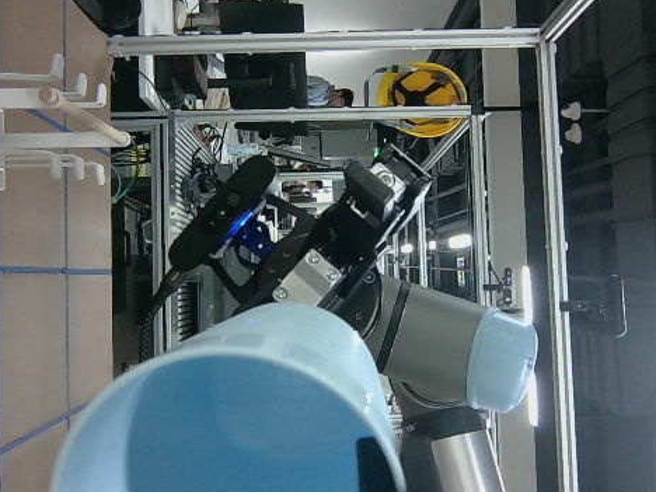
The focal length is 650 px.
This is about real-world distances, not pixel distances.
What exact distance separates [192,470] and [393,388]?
1.391 ft

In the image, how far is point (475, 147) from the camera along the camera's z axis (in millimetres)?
1935

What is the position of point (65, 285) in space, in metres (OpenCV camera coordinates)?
(-0.435, 0.065, 1.086)

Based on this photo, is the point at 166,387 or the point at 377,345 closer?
the point at 166,387

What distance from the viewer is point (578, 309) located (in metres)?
1.355

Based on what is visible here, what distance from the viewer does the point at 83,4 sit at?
1190 mm

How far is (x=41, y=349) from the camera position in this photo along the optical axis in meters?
0.995

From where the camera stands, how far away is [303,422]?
0.718 feet

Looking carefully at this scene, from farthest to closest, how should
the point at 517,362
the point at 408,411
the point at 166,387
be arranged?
the point at 408,411 > the point at 517,362 > the point at 166,387

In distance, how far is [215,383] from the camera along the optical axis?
212 millimetres

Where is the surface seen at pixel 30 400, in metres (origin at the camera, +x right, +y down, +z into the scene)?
(-0.432, 0.224, 0.954)

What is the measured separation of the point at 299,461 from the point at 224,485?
0.085ft

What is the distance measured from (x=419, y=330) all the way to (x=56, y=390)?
76.4cm

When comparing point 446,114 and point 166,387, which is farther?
point 446,114

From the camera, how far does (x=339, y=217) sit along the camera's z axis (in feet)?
1.074

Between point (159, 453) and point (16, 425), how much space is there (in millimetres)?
835

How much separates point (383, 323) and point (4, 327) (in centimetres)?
61.6

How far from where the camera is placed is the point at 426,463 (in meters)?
0.142

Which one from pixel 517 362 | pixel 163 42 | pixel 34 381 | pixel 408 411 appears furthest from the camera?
pixel 163 42

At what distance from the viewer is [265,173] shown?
43.2cm

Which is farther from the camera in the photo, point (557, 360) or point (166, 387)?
point (557, 360)

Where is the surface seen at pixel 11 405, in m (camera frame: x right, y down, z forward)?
(-0.430, 0.217, 0.895)

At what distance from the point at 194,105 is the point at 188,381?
2.195 m
